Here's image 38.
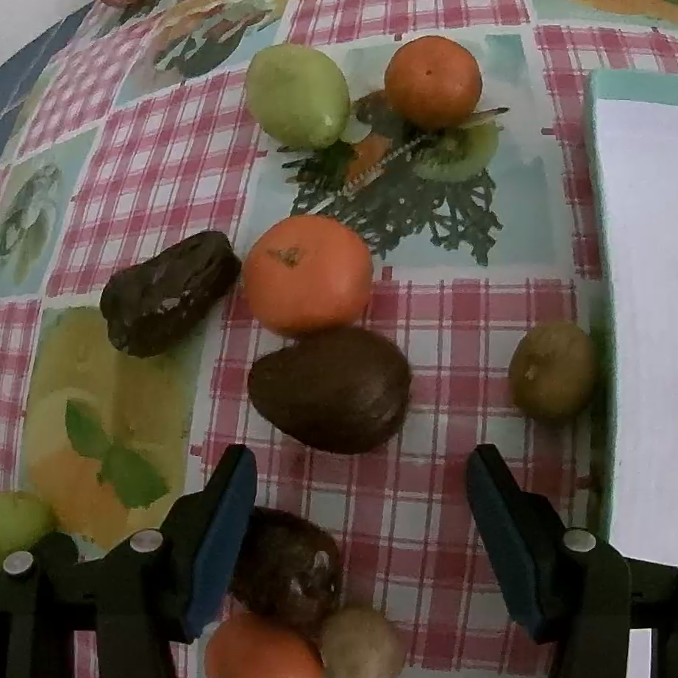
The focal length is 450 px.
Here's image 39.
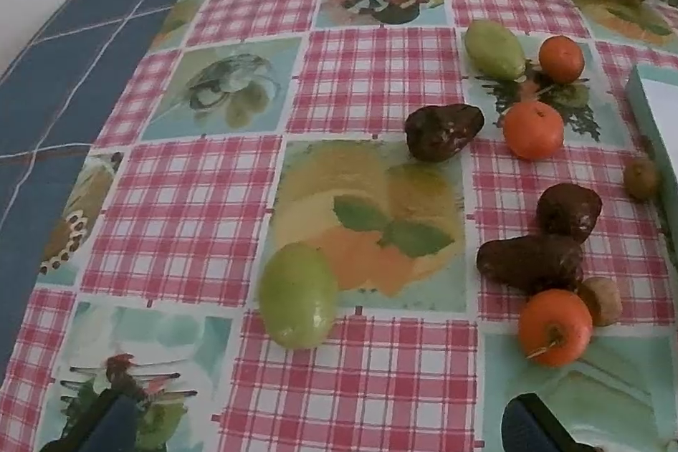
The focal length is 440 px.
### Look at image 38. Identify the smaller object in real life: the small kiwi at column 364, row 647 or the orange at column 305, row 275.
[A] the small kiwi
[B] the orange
A

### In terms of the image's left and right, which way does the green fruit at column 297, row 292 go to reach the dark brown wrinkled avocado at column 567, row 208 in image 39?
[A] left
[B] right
B

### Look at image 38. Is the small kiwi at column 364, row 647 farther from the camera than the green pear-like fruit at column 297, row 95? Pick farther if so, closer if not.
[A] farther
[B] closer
B

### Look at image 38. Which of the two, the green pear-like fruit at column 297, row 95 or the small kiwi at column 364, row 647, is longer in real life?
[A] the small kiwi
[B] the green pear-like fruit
B

